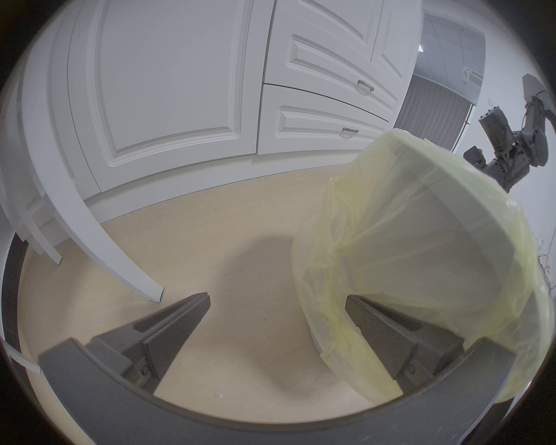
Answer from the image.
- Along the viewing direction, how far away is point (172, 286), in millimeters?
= 206
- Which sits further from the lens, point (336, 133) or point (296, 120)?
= point (336, 133)
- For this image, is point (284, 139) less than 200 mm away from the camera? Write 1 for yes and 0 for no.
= 0
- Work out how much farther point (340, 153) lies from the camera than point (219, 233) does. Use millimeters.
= 297
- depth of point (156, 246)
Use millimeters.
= 250
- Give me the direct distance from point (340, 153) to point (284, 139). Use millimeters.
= 327
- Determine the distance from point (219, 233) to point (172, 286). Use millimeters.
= 135
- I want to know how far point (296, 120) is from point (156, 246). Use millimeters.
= 466
